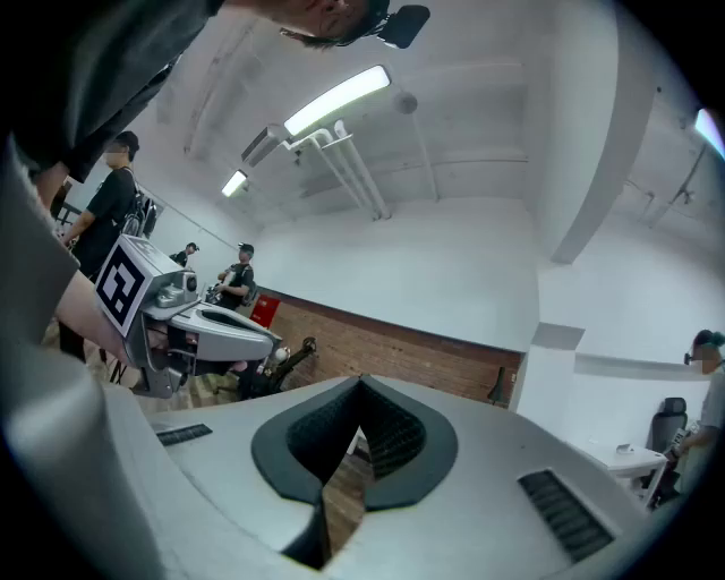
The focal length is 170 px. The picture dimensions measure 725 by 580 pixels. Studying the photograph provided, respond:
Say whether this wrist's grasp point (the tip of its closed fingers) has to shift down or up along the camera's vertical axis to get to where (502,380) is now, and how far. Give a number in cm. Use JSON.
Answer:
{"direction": "down", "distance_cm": 62.5}

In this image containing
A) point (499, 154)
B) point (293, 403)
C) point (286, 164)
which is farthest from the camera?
point (286, 164)

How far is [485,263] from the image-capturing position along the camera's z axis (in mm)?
1398

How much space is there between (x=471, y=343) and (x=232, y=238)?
531.8 cm

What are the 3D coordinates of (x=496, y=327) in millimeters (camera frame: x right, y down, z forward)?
(1081, 315, 1163)

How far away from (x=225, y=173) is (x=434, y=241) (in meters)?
4.219

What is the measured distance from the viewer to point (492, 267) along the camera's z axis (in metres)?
1.352

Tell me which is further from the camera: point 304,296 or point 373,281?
point 304,296

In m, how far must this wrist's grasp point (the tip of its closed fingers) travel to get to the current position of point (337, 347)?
1.975

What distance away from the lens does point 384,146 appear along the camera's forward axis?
1.589 metres

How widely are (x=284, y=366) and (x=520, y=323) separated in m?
2.195

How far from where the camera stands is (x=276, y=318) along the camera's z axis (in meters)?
2.701

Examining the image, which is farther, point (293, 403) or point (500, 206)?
point (500, 206)

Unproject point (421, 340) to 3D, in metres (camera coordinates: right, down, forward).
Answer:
(0.560, 0.491, 1.550)

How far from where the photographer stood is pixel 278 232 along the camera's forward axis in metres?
3.743

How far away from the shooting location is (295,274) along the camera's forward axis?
8.784 feet

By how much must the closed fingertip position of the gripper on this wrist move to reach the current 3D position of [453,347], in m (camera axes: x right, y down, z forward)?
(0.817, 0.469, 1.281)

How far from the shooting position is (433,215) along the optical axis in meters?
1.888

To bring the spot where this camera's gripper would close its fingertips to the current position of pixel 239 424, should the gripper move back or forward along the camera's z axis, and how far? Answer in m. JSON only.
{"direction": "back", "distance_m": 0.060}

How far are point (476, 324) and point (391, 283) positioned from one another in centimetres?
91.0

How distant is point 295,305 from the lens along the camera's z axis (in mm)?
2602

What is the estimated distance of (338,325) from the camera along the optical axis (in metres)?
2.066

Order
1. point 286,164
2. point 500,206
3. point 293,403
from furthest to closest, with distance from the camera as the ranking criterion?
point 286,164
point 500,206
point 293,403

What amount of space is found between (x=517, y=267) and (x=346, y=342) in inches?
75.37

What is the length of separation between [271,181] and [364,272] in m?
2.505

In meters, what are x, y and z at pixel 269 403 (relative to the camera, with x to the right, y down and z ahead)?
(-0.045, 0.055, 0.066)
